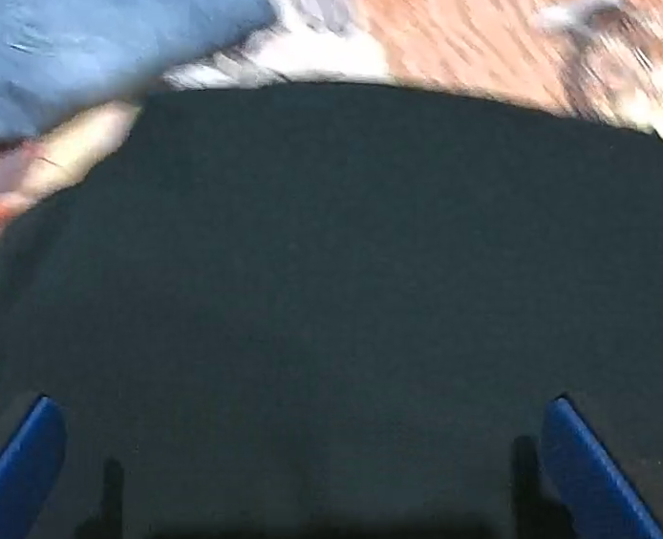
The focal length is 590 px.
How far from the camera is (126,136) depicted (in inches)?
8.38

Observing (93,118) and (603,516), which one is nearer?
(603,516)

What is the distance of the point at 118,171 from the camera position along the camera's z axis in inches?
8.03

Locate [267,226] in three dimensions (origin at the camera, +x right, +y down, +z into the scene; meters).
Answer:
(-0.020, -0.013, 0.185)

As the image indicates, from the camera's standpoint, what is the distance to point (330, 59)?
245 millimetres

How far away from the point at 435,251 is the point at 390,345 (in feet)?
0.11

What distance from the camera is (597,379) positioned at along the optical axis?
6.55 inches

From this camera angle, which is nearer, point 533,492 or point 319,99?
point 533,492

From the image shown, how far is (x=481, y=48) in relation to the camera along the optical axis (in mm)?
265

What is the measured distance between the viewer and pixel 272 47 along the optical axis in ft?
0.86

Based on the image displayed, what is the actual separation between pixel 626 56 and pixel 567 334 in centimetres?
18.6

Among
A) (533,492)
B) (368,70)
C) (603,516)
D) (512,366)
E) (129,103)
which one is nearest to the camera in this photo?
(603,516)

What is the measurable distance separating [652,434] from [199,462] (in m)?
0.14

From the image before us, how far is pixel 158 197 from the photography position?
0.636ft

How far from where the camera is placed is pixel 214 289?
6.99 inches

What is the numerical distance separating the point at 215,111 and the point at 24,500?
154 millimetres

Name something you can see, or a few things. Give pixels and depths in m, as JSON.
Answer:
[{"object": "black pants", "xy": [397, 305], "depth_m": 0.177}]

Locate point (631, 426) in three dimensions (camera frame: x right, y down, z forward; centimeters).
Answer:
(9.2, 4.9, 16.0)
